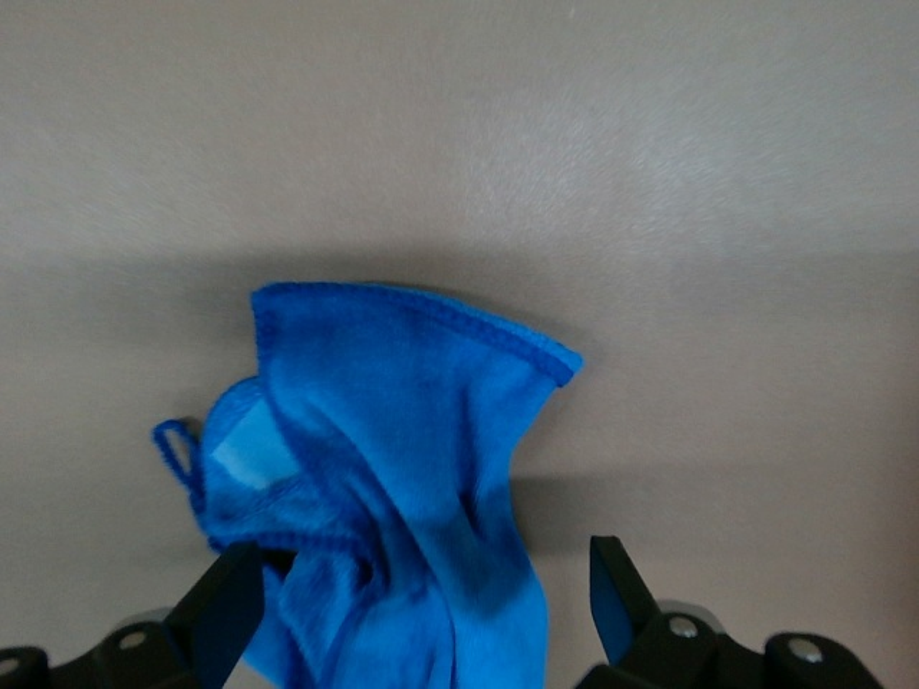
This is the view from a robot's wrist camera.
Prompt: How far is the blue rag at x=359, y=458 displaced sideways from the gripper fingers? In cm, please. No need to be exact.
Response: 2 cm to the left.

